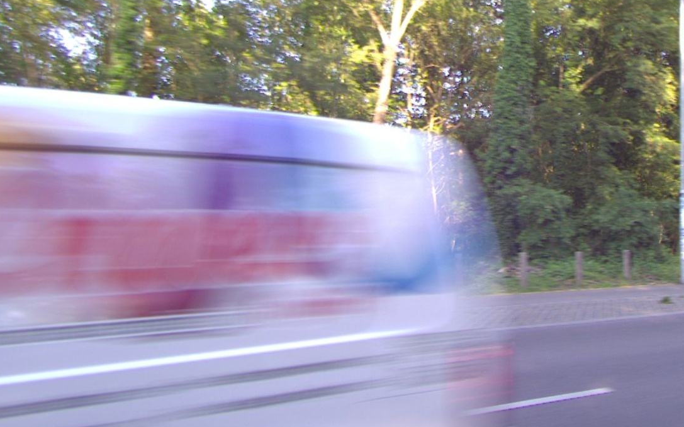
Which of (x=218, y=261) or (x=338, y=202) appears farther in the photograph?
(x=338, y=202)

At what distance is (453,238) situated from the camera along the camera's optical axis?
2133 millimetres

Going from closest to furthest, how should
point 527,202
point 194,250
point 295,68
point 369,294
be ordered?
point 194,250 → point 369,294 → point 527,202 → point 295,68

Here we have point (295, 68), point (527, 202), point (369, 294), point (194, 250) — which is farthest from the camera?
point (295, 68)

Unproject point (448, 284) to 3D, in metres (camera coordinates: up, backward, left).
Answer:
(-0.23, -2.09, -0.36)

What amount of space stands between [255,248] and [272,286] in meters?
0.12

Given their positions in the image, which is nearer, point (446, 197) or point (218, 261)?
point (218, 261)

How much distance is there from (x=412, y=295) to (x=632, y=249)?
1021 millimetres

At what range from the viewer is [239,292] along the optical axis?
182 centimetres

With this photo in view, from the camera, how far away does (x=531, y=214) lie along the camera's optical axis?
7.56 feet

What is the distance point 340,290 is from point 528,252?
30.5 inches

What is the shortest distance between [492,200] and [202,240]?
1040 mm

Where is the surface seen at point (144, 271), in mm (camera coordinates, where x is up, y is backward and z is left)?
(-147, -1752, 518)

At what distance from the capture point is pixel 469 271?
2.15 metres

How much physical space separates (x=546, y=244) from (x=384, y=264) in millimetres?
710

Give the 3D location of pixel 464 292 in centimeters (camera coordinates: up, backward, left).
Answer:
(-26, -209, -42)

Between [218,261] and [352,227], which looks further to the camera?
[352,227]

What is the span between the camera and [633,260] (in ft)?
8.01

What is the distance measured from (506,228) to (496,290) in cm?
24

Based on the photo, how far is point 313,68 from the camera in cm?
1483

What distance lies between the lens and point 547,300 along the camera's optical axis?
7.34 feet

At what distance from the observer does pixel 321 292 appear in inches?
75.5

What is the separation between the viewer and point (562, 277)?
2.28 metres
